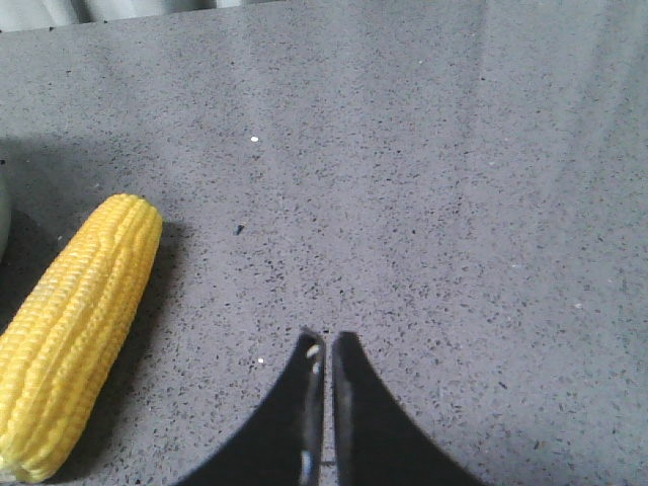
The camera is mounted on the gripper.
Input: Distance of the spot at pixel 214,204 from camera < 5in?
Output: No.
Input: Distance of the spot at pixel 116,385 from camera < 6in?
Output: No.
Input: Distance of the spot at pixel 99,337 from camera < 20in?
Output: Yes.
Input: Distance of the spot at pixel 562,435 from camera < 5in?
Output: No.
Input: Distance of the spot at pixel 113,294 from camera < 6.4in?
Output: No.
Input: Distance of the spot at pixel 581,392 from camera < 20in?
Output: Yes.
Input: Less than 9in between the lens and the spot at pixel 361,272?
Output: No.
